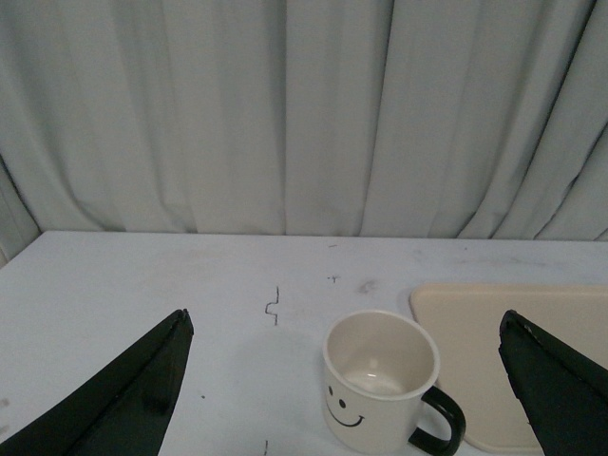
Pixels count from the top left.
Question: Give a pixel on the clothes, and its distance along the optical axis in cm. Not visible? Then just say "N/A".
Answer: N/A

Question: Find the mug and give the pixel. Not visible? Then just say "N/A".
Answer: (379,381)

